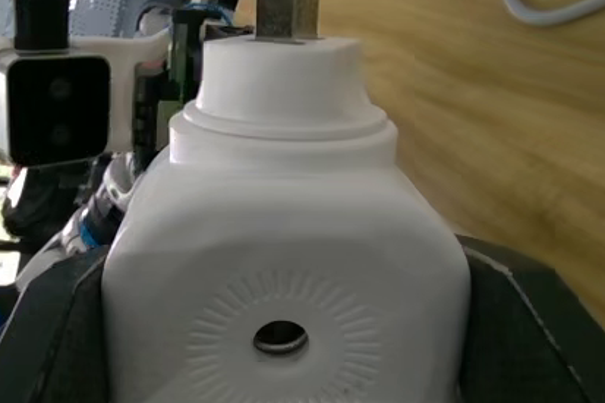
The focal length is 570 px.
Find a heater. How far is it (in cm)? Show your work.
Location: (281, 330)
Opposite edges: (127, 205), (446, 226)
Span in the image = sqrt((446 - 127)^2 + (226 - 205)^2) = 320 px
Real span ≈ 4.7 cm
Distance = focal length * real span / span in the image = 570 * 4.7 / 320 = 8.4 cm
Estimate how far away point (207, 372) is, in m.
0.09
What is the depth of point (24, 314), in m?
0.07
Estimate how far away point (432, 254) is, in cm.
8.0
